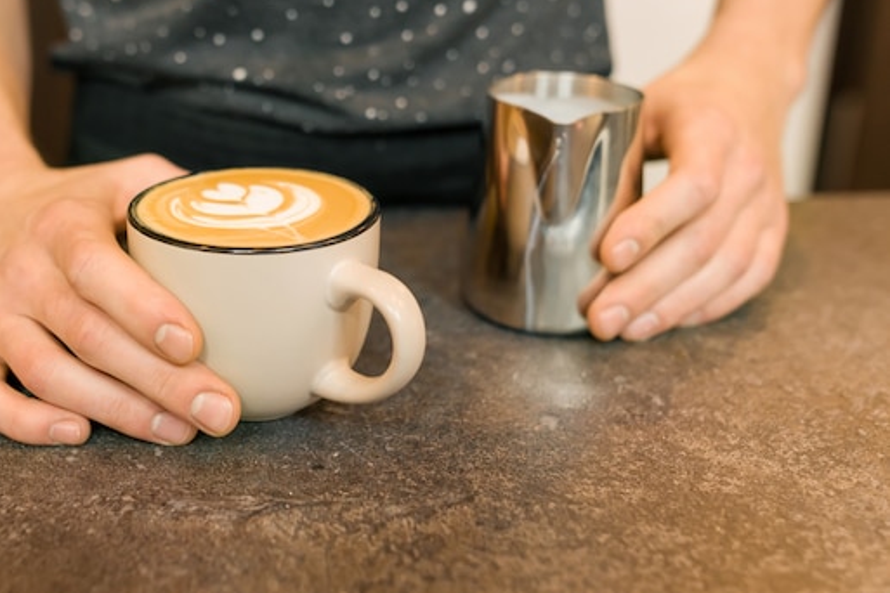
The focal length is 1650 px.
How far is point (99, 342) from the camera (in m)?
0.587
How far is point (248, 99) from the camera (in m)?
0.836
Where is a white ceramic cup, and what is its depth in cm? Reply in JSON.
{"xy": [278, 283], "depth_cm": 55.7}
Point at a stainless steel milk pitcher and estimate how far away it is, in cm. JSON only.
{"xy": [550, 196], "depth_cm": 64.9}
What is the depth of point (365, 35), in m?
0.839
